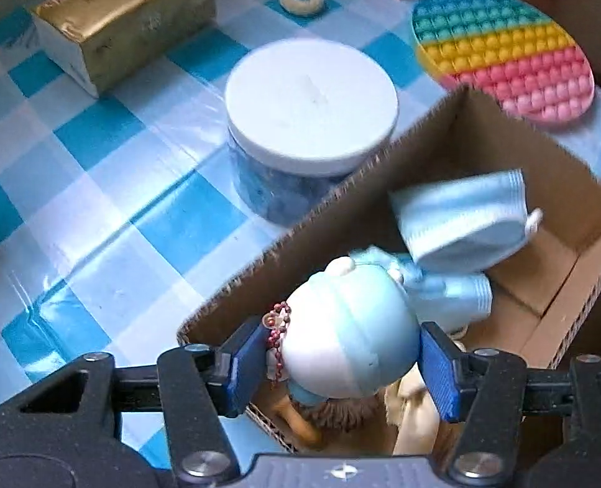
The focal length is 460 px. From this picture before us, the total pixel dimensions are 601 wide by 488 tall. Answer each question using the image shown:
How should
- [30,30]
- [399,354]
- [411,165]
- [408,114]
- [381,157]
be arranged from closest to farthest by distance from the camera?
[399,354] < [381,157] < [411,165] < [408,114] < [30,30]

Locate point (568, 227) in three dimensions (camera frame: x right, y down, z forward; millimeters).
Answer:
(180, -9, 273)

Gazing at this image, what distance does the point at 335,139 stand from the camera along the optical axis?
9.28 inches

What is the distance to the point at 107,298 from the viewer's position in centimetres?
26.1

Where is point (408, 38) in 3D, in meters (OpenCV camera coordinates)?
(0.098, -0.191, 0.390)

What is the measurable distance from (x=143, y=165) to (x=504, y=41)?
348mm

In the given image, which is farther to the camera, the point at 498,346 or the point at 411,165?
the point at 411,165

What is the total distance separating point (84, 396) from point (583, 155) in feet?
1.337

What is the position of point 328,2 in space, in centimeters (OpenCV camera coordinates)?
(2.4, -23.7, 41.0)

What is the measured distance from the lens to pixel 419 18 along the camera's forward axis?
39.1cm

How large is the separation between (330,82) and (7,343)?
252 millimetres

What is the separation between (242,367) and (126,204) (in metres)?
0.215

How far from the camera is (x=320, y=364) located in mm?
125

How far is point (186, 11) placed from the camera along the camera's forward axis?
0.342 m

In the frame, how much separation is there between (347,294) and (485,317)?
0.150 m

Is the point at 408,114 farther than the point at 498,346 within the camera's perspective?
Yes

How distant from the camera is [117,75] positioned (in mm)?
330

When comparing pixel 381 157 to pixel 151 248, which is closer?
pixel 381 157

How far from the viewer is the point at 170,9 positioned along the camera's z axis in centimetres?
32.7

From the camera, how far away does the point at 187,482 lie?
0.186 feet

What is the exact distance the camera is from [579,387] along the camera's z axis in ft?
0.240

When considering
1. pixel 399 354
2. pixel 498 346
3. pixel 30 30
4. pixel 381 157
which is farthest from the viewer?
pixel 30 30

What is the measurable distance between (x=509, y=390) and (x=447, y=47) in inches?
14.66
